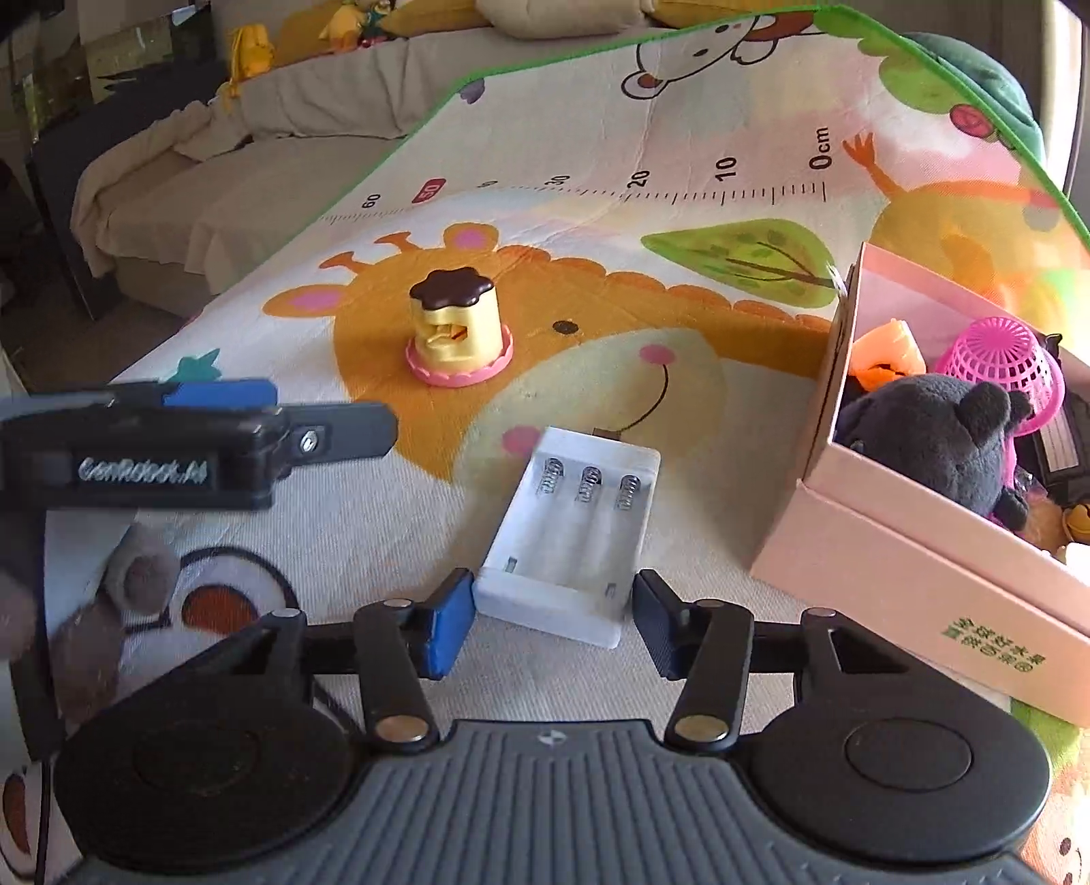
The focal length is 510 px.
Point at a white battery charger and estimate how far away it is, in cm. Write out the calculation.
Pixel: (558, 570)
Endpoints: (504, 517), (639, 551)
Size in the image = √((639 - 504)² + (551 - 517)²) = 139 px
Physical size ≈ 4.1 cm
Depth = focal length · physical size / size in the image = 510 · 4.1 / 139 = 15.0 cm
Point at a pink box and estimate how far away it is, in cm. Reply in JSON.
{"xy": [864, 542], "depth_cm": 13.1}
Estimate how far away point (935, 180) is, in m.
0.274
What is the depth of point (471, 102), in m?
0.635
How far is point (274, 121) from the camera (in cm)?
128.5
